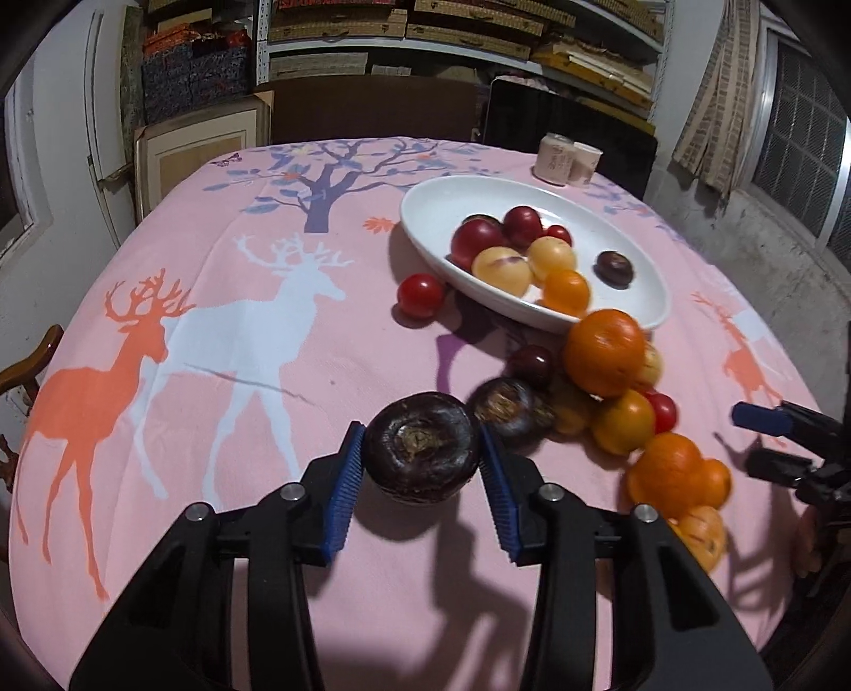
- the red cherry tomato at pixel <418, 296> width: 2.9 centimeters.
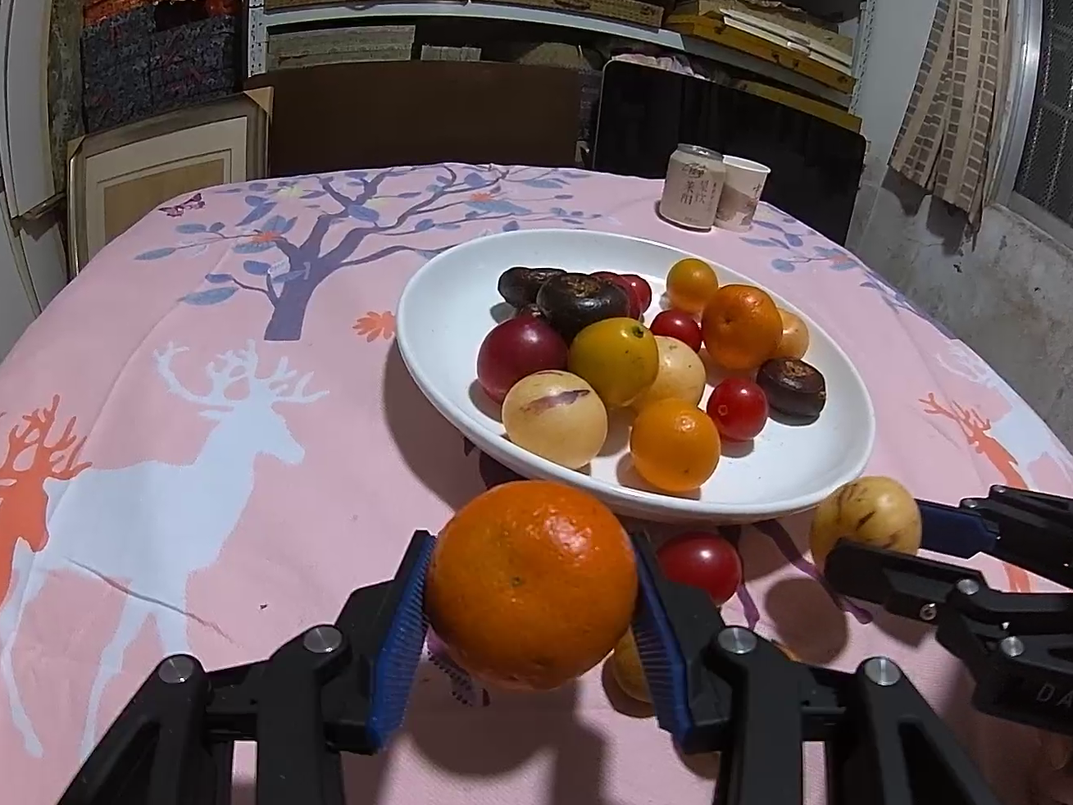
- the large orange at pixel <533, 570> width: 4.3 centimeters.
